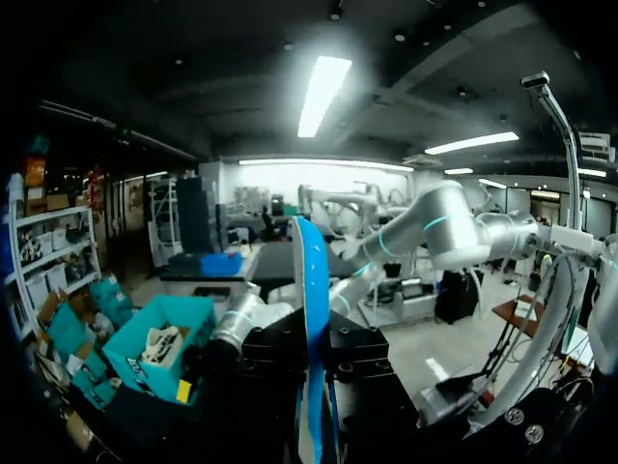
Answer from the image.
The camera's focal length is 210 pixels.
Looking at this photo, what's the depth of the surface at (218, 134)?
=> 406.8 cm
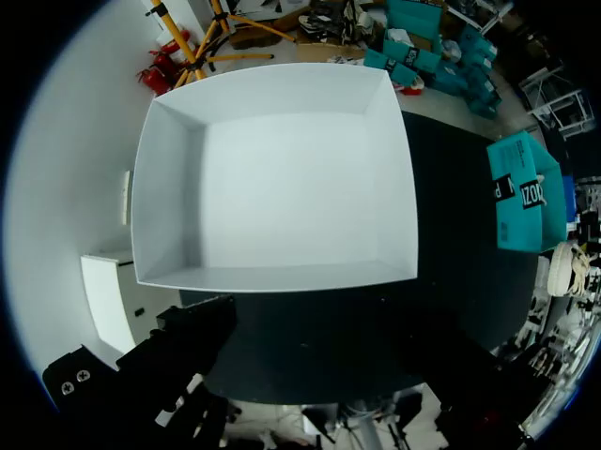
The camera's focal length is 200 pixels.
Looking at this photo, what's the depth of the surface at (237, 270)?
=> 32.1 cm
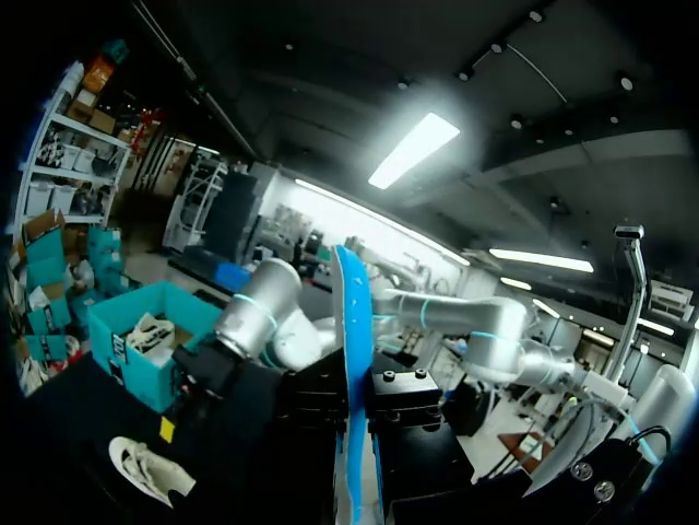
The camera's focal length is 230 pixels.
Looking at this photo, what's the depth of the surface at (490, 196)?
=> 295.9 cm
